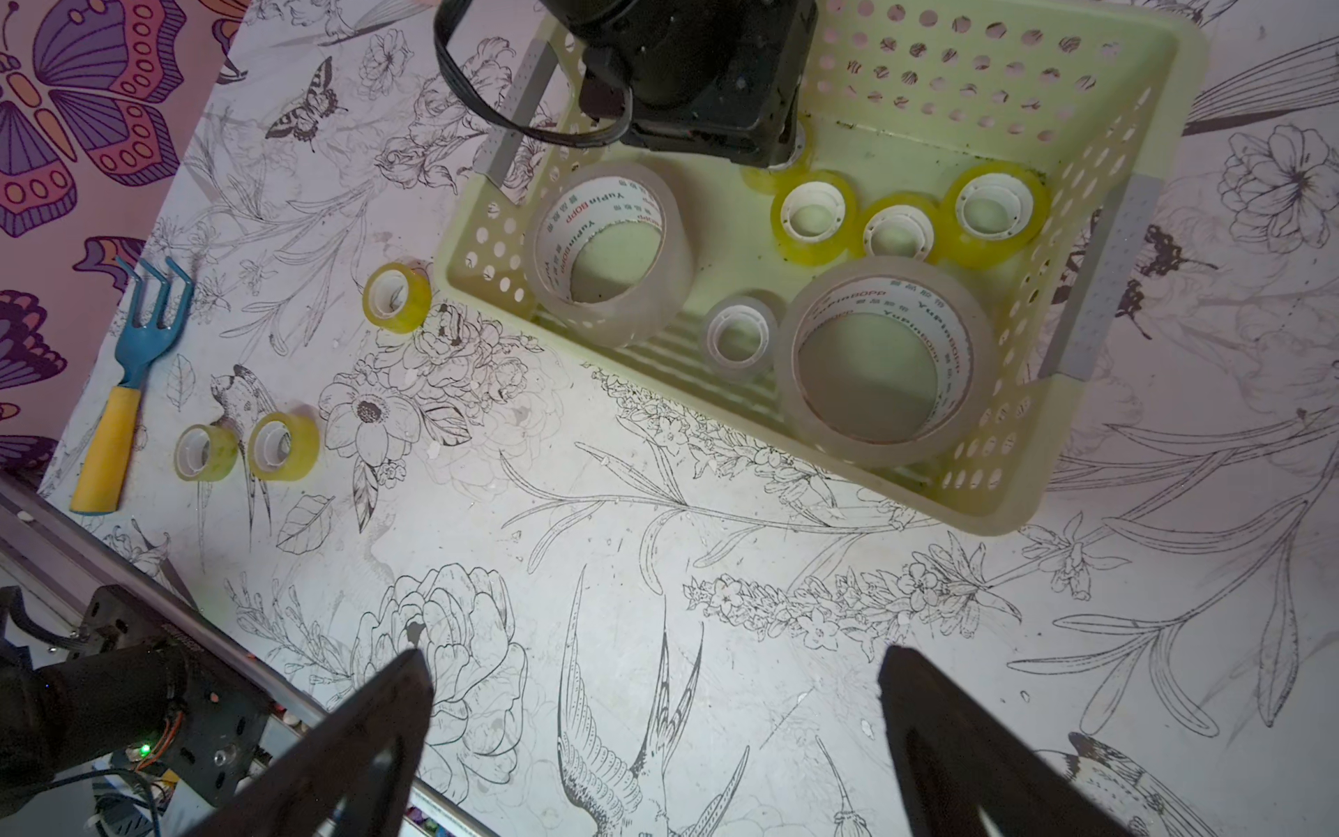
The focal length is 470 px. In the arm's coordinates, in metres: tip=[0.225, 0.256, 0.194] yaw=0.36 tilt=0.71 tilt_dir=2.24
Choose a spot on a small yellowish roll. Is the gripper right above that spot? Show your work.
Small yellowish roll: at (997, 184)
Going straight down, the gripper lands at: (742, 576)
Error right in the image ≈ 0.145 m
Error up in the image ≈ 0.196 m
Image right, in the arm's axes = (cos(yaw), sin(yaw)) = (cos(0.36), sin(0.36)) = (0.936, 0.352)
Image up, in the arm's axes = (-sin(yaw), cos(yaw)) = (-0.352, 0.936)
Move = error right * image right + error up * image up = 0.145 * (0.936, 0.352) + 0.196 * (-0.352, 0.936) = (0.067, 0.234) m
New position = tip + move = (0.225, 0.256) + (0.067, 0.234) = (0.292, 0.490) m
Length of the move = sqrt(0.067^2 + 0.234^2) = 0.243 m
Lined up (within 0.02 m)? 0.243 >= 0.02, so no
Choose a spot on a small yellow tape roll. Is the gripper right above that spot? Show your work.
Small yellow tape roll: at (397, 291)
Going straight down, the gripper lands at: (742, 576)
Error right in the image ≈ -0.254 m
Error up in the image ≈ 0.188 m
Image right, in the arm's axes = (cos(yaw), sin(yaw)) = (cos(0.36), sin(0.36)) = (0.936, 0.352)
Image up, in the arm's axes = (-sin(yaw), cos(yaw)) = (-0.352, 0.936)
Move = error right * image right + error up * image up = -0.254 * (0.936, 0.352) + 0.188 * (-0.352, 0.936) = (-0.304, 0.087) m
New position = tip + move = (0.225, 0.256) + (-0.304, 0.087) = (-0.079, 0.343) m
Length of the move = sqrt((-0.304)^2 + 0.087^2) = 0.316 m
Lined up (within 0.02 m)? 0.316 >= 0.02, so no
